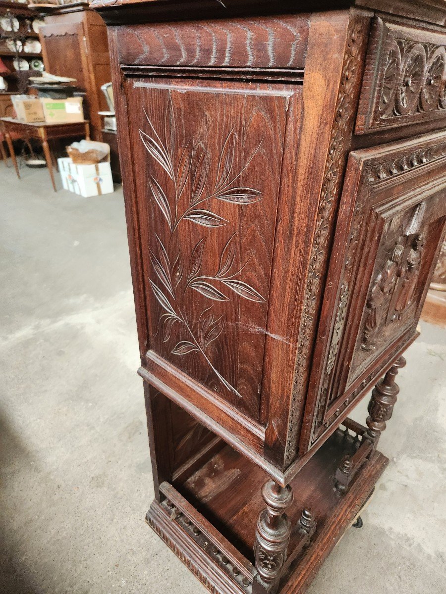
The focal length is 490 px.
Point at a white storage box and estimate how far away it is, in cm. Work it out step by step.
Pixel: (85, 177)
Edge pixels: (59, 170), (112, 184)
Apparent span = √((112 - 59)² + (184 - 170)²) = 55 px
Actual span ≈ 44.3 cm
Distance from the camera = focal length × actual span / apparent span = 490 × 44.3 / 55 = 394.7 cm
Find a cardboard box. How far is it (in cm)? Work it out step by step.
Pixel: (63, 110)
Edge pixels: (43, 110), (83, 111)
Apparent span = √((83 - 43)² + (111 - 110)²) = 40 px
Actual span ≈ 31.5 cm
Distance from the camera = focal length × actual span / apparent span = 490 × 31.5 / 40 = 385.9 cm
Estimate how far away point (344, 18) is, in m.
0.49
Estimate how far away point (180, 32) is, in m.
0.63
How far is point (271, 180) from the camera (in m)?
0.62
